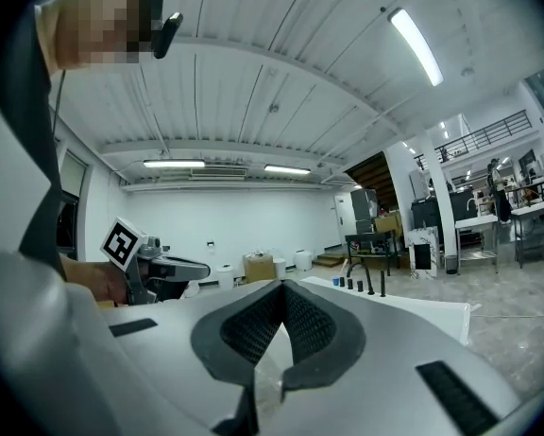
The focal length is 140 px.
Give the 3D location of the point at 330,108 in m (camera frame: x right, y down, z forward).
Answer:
(0.896, -1.732, 1.785)

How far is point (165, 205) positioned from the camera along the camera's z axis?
333.7 cm

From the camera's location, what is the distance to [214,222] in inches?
147.12

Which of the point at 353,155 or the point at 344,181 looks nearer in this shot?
the point at 353,155

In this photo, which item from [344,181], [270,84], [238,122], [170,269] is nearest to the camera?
[170,269]

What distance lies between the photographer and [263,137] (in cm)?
250.3

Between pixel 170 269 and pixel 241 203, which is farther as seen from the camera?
pixel 241 203

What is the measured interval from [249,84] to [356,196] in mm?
3575

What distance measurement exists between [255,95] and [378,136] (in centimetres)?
272.7

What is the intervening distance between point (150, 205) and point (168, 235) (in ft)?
3.131

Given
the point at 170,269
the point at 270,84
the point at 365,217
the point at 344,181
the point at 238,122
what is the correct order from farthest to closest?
the point at 344,181
the point at 365,217
the point at 238,122
the point at 270,84
the point at 170,269

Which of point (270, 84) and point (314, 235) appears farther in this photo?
point (314, 235)

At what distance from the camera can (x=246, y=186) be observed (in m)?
3.823

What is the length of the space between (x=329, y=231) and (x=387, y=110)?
4.213m

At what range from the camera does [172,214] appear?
11.081 ft

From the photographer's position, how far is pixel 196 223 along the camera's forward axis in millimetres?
3572

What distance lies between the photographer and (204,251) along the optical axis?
3.538m

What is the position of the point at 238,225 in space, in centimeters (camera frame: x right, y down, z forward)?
(-93.5, 21.3, 394.7)

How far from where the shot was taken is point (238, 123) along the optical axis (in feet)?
6.702

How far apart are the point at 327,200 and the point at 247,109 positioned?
436.6cm

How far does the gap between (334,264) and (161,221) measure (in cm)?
478.2

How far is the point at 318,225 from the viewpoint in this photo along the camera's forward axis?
4.890m

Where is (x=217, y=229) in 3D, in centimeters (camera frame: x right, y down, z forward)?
(-145.8, 31.0, 373.7)
